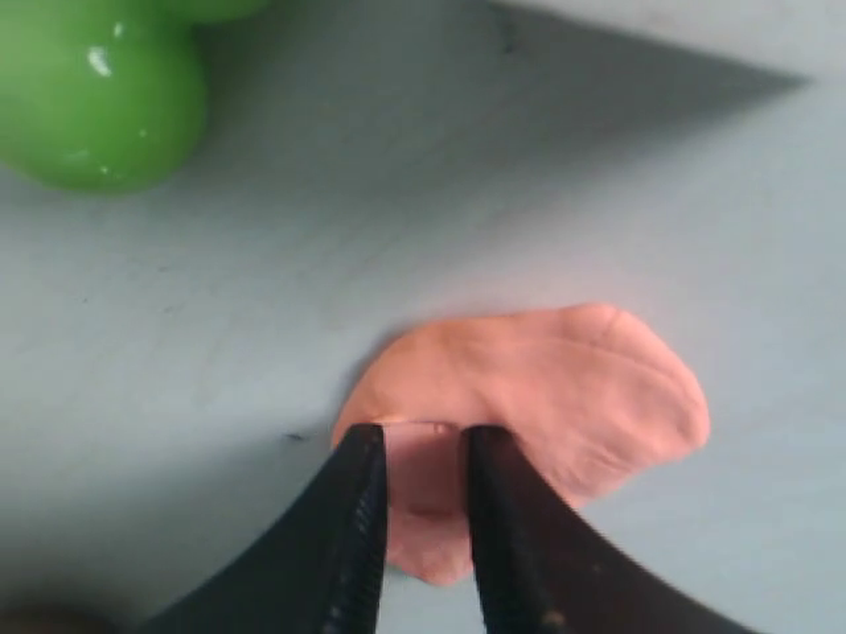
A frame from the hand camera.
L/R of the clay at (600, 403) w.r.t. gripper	Right
